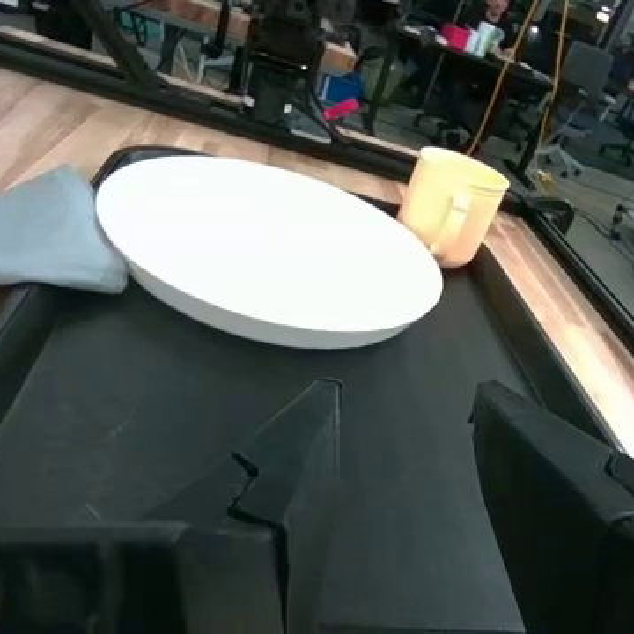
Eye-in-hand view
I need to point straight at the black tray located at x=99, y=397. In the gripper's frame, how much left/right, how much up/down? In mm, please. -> 142 millimetres to the left, then 80 millimetres down
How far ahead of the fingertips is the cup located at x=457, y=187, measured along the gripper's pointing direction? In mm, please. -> around 420 millimetres
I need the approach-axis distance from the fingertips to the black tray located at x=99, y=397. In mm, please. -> around 153 millimetres
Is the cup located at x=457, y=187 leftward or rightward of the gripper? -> right
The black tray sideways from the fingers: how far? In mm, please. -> 142 millimetres to the left
